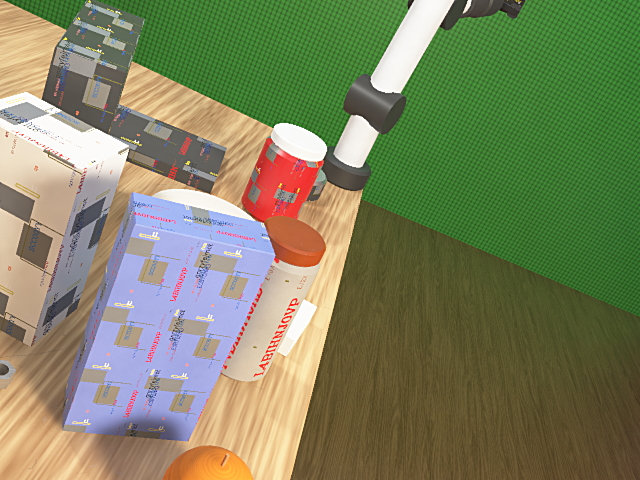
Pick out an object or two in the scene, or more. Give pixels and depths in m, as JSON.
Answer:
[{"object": "book", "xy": [168, 149], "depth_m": 0.909}]

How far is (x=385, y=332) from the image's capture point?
100.47 inches

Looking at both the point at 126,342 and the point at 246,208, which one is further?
the point at 246,208

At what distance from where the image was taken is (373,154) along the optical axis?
11.224 ft

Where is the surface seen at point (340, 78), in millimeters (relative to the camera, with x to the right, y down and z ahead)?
(95, -751, 3257)

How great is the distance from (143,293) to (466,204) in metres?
3.199

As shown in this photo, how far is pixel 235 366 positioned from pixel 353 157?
0.553 m

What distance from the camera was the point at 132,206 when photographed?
0.435 metres

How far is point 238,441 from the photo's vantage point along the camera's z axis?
21.93 inches

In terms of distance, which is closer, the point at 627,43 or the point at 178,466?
the point at 178,466

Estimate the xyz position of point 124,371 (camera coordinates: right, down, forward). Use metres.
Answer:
(-0.134, 0.090, 0.479)

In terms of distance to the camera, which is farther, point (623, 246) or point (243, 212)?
point (623, 246)

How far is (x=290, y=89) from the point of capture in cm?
329.0

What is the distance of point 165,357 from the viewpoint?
0.481 m

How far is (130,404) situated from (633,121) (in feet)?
10.812

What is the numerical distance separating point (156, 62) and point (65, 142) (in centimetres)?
291.9

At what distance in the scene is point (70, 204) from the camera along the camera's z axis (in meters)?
0.490

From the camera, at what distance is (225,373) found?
0.606 m
